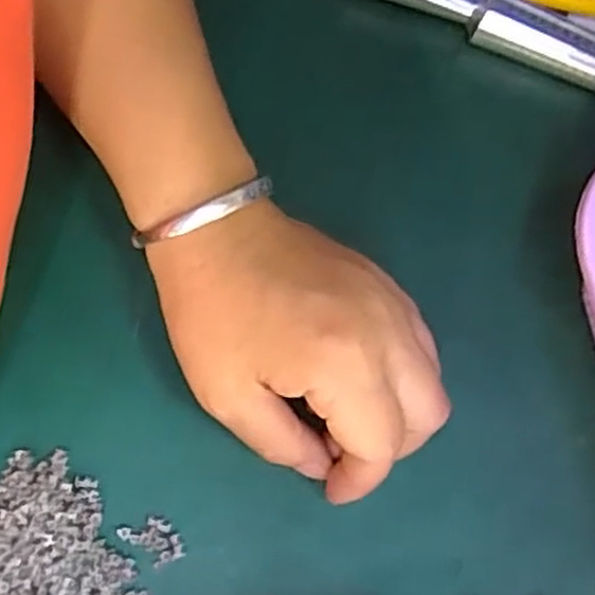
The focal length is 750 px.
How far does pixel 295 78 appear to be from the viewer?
0.353 meters

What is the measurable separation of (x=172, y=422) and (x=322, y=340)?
8.3cm

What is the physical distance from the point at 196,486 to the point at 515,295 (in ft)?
0.484

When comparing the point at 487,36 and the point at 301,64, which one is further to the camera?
the point at 301,64

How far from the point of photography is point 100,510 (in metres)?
0.285

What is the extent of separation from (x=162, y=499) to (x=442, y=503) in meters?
0.105

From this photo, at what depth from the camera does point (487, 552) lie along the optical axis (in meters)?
0.291

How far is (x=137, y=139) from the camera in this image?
0.251 metres

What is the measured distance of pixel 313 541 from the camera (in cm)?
29.0

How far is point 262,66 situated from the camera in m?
0.355

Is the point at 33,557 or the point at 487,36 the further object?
the point at 487,36

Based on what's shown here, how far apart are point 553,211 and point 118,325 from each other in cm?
18.4

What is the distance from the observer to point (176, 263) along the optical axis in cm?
25.7

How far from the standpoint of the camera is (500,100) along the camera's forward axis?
330 millimetres

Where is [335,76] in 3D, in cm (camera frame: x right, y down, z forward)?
(1.7, -10.3, 34.9)

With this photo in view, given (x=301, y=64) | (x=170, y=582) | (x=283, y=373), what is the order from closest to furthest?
(x=283, y=373)
(x=170, y=582)
(x=301, y=64)

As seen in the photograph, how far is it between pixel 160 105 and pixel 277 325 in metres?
0.085

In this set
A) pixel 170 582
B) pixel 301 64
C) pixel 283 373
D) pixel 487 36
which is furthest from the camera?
pixel 301 64

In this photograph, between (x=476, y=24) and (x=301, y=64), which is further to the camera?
(x=301, y=64)

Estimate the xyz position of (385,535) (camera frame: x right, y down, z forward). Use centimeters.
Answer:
(3.2, 8.8, 29.0)

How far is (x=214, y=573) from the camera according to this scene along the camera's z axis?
28.7 cm

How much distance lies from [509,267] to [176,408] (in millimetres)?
147

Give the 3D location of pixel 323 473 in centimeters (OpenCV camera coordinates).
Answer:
(0.9, 6.5, 28.7)
